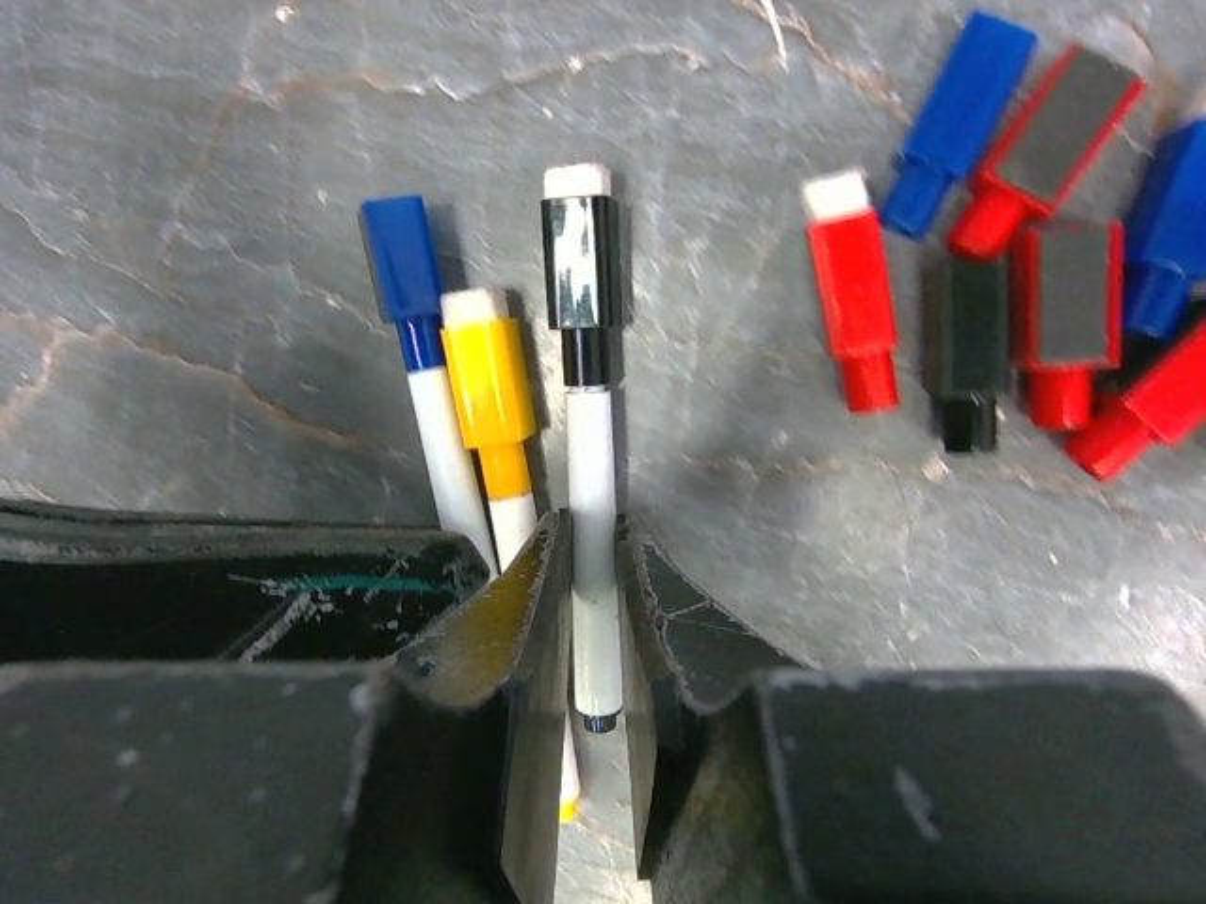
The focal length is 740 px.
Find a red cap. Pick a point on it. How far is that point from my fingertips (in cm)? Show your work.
Where the fingertips would meet: pixel (593, 537), depth ≈ 14.9 cm
Red cap: pixel (869, 377), depth ≈ 12.8 cm
Ahead = object depth - fingertip depth = 12.8 - 14.9 = -2.1 cm
Right of the fingertips ≈ 4.8 cm
Down from the fingertips ≈ -3.0 cm
Straight-line distance = √(ahead² + right² + down²) = √((-2.1)² + 4.8² + (-3.0)²) = 6.0 cm
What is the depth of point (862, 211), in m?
0.12
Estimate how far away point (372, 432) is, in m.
0.16
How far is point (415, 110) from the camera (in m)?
0.15
